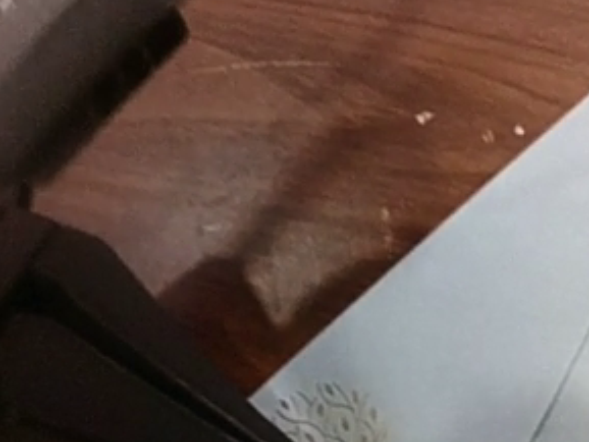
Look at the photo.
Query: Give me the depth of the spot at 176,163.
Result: 18.0 centimetres
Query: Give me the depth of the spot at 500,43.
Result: 15.2 centimetres
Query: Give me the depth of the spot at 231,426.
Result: 11.0 centimetres
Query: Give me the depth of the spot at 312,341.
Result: 14.7 centimetres
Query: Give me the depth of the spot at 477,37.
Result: 15.4 centimetres
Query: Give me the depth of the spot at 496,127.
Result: 14.5 centimetres
